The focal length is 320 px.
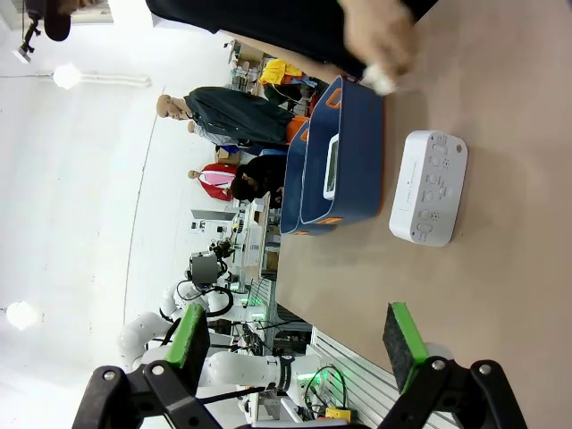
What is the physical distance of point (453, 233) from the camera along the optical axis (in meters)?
0.37

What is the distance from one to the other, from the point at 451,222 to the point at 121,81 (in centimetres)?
536.9

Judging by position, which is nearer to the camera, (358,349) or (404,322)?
(404,322)

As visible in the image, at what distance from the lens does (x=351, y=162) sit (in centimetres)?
53.9

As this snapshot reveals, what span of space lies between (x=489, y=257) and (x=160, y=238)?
478.1 centimetres

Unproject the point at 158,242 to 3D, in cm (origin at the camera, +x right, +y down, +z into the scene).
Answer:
(-190.7, 32.8, 457.4)

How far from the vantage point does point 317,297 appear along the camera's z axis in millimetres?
808

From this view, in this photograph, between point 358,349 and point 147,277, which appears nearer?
point 358,349

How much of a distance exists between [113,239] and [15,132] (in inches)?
96.23

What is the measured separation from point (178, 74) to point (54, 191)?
101.33 inches

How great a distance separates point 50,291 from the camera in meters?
3.71

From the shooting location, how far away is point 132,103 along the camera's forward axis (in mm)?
4566

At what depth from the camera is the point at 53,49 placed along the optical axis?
11.202 feet

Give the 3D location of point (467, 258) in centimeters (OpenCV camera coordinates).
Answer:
(21.1, 4.4, 33.6)

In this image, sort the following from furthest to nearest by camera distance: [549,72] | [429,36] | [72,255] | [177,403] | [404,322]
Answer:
[72,255]
[429,36]
[549,72]
[404,322]
[177,403]

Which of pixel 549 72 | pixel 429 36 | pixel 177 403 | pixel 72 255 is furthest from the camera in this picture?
pixel 72 255

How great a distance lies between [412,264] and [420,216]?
121 mm

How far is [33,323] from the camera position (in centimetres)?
351.3

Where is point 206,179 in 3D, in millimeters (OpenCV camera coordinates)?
(-1369, -702, 5361)

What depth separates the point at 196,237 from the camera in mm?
4860

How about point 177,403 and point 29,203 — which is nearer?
point 177,403

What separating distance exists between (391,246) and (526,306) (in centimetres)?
27.7

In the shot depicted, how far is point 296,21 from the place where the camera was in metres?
0.64
